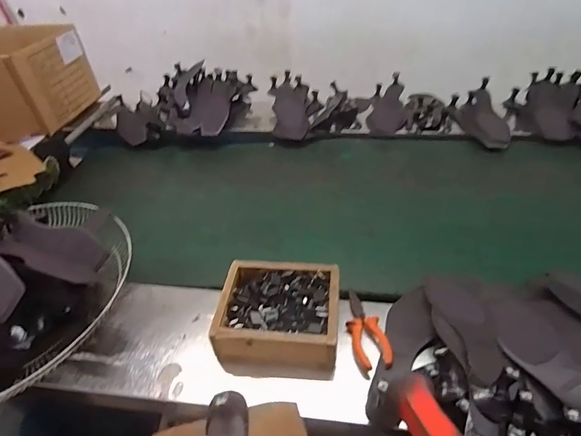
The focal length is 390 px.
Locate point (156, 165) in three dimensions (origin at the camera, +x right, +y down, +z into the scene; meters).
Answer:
(-0.375, -0.147, 1.088)

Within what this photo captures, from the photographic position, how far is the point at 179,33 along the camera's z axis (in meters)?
1.91

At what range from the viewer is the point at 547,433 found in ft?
1.53

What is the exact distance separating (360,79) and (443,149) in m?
1.07

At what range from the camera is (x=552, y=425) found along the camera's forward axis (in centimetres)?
46.6

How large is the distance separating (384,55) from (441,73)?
27.8 centimetres

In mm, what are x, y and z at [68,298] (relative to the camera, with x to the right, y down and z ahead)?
(-330, 119, 576)

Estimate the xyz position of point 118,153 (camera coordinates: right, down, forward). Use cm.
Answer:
(-50.9, -19.2, 114.5)

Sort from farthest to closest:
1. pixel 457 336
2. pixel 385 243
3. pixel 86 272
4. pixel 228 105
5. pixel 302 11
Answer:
pixel 302 11 > pixel 228 105 > pixel 385 243 > pixel 86 272 > pixel 457 336

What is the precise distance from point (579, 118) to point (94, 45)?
207.0cm

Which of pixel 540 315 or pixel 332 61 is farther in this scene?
pixel 332 61

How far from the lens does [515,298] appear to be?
0.61 meters

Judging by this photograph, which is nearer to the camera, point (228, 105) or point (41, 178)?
point (41, 178)

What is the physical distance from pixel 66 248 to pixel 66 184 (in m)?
0.51

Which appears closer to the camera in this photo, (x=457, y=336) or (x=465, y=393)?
(x=465, y=393)

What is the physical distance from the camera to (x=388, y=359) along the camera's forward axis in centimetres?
54.3

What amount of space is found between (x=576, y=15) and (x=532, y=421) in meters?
2.00

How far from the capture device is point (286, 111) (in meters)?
1.11

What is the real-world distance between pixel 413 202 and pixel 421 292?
253 mm

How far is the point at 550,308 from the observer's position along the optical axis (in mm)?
571

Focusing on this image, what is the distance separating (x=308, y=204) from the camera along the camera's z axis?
902 mm

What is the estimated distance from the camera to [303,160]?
1022 mm

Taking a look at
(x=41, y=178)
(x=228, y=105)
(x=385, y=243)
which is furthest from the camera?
(x=228, y=105)
